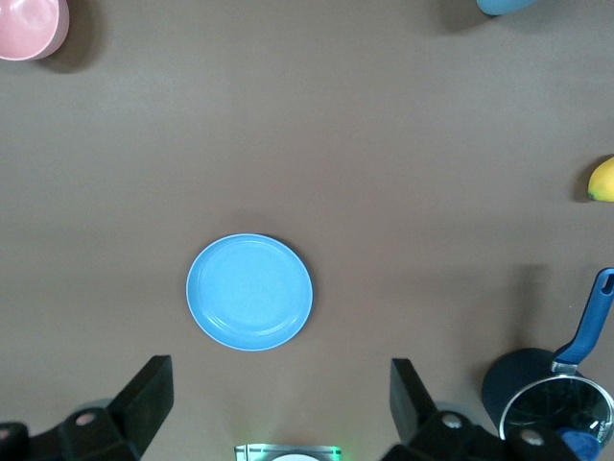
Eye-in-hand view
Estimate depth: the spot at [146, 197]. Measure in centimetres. about 57.5 centimetres
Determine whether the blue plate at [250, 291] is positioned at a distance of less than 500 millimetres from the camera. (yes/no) no
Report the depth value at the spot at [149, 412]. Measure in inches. about 5.0 inches
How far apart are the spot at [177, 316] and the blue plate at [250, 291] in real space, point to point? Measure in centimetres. about 13.8 centimetres
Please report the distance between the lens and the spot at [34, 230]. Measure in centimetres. about 59.4 centimetres
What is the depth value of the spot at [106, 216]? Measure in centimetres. about 58.5 centimetres
